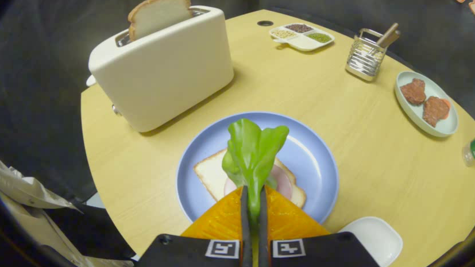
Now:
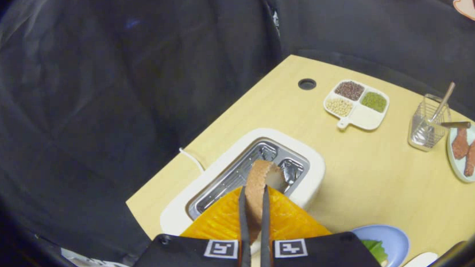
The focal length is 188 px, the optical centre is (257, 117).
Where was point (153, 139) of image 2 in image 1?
hidden
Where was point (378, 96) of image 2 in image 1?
[324, 35]
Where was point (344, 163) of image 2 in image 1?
[270, 68]
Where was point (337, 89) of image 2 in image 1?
[287, 26]
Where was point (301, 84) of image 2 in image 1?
[260, 23]
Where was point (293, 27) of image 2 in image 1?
out of view
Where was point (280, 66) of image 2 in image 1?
[249, 14]
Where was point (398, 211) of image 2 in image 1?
[322, 117]
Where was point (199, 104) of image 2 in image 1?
hidden
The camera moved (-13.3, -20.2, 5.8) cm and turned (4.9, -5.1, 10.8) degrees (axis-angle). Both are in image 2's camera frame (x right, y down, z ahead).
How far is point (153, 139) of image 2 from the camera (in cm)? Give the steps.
In image 1: hidden, so can't triangulate
Depth by eye ≈ 56.1 cm
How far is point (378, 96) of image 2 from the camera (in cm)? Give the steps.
In image 1: (324, 35)
Lens distortion: too large to triangulate
Depth by eye ≈ 42.1 cm
